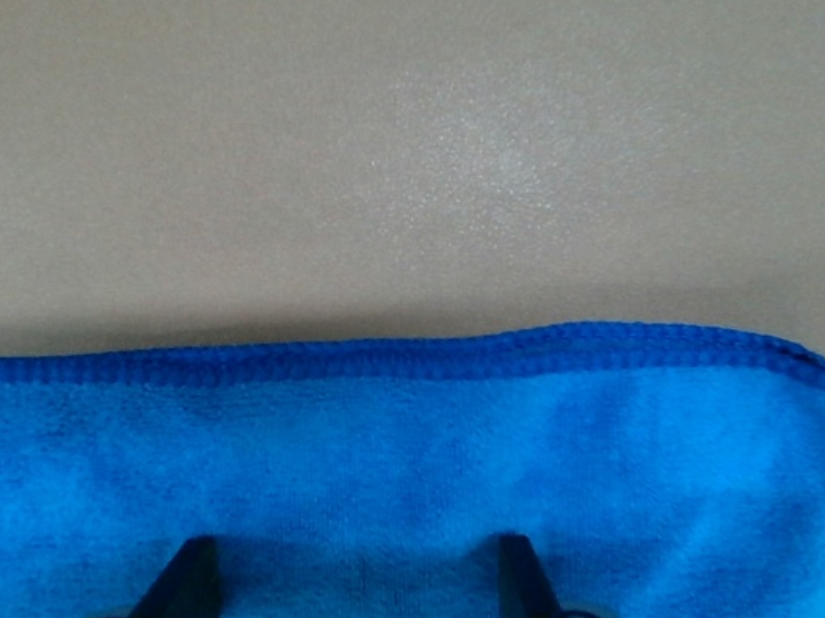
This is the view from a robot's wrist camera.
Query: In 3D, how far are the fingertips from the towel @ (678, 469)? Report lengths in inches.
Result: 3.3
